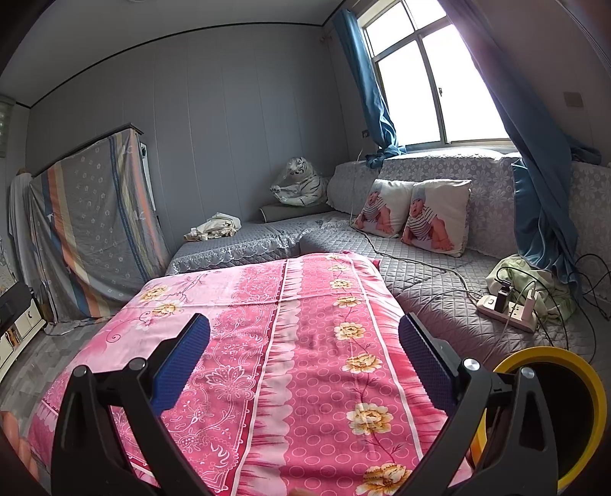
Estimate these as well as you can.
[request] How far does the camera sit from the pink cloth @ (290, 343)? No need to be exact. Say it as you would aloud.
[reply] thirty-eight centimetres
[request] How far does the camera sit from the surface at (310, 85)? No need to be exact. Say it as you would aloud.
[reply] two hundred thirty-four centimetres
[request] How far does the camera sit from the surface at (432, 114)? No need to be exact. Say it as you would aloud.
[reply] one hundred fifty-two centimetres
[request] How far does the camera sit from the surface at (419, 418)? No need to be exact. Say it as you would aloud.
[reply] nineteen centimetres
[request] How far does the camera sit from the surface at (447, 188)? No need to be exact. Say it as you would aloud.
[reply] ninety-seven centimetres
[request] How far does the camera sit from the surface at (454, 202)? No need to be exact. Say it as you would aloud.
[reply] ninety-four centimetres
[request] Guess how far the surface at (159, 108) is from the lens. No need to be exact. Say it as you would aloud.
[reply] one hundred eighty-eight centimetres
